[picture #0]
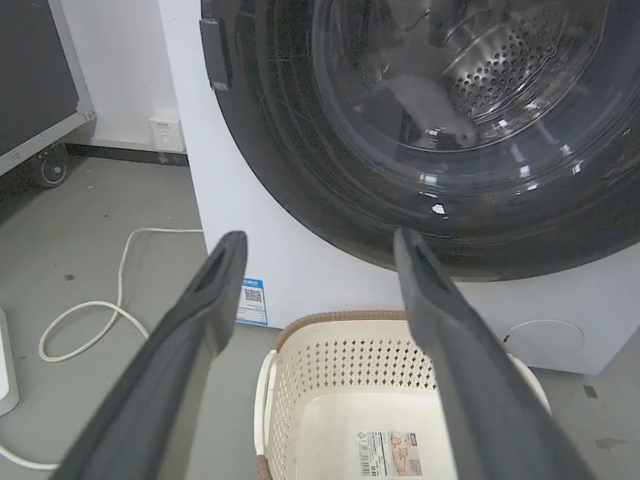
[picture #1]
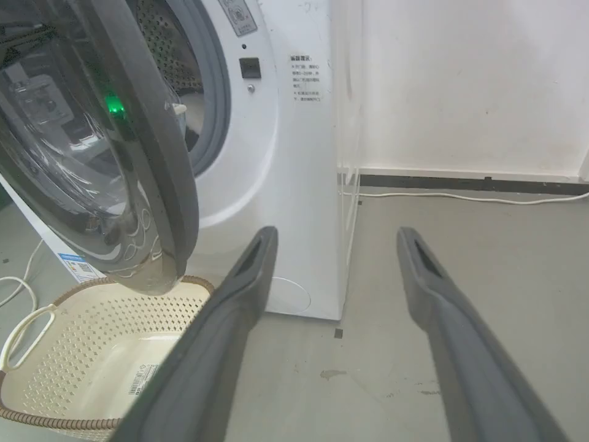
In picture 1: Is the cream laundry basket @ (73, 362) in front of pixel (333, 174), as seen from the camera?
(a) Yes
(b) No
(b) No
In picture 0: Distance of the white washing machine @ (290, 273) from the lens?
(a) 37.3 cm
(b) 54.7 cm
(b) 54.7 cm
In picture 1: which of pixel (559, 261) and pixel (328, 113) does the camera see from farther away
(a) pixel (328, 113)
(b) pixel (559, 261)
(b) pixel (559, 261)
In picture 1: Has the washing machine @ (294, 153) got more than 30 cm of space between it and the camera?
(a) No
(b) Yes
(b) Yes
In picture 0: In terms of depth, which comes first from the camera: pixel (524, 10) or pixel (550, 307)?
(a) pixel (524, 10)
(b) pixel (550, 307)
(a) pixel (524, 10)
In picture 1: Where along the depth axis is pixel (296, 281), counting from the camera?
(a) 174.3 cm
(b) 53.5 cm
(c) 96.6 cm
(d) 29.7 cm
(b) 53.5 cm
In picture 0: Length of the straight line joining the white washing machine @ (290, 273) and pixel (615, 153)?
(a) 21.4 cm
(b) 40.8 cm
(b) 40.8 cm
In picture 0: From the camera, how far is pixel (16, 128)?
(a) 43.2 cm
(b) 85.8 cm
(b) 85.8 cm
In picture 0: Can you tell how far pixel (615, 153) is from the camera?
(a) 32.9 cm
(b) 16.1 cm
(a) 32.9 cm
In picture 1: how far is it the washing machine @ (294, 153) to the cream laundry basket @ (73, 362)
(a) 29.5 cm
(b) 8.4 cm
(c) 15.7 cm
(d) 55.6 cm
(d) 55.6 cm
